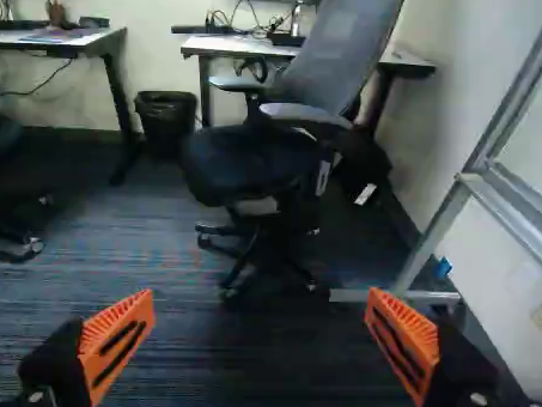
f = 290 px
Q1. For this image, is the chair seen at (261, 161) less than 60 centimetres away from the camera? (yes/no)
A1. no

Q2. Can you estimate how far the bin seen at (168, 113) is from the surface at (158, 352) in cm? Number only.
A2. 142.5

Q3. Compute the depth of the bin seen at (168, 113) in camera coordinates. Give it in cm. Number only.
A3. 182.4

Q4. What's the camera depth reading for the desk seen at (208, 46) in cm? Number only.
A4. 143.1

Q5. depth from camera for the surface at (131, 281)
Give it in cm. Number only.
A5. 116.7

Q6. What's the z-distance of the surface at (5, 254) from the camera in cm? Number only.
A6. 118.9

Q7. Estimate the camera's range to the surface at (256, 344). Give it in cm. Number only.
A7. 101.1

